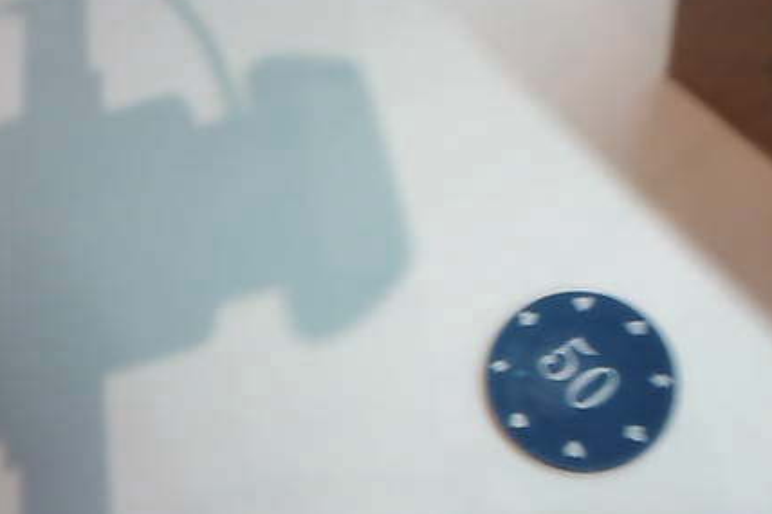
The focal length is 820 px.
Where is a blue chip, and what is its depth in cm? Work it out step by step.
Position in the image: (581, 377)
Opposite edges: (491, 351), (669, 410)
Apparent size = √((669 - 491)² + (410 - 351)²) = 188 px
Physical size ≈ 3.8 cm
Distance from the camera = focal length · physical size / apparent size = 820 · 3.8 / 188 = 16.6 cm
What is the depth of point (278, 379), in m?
0.178
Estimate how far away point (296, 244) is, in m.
0.195
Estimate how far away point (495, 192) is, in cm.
19.5
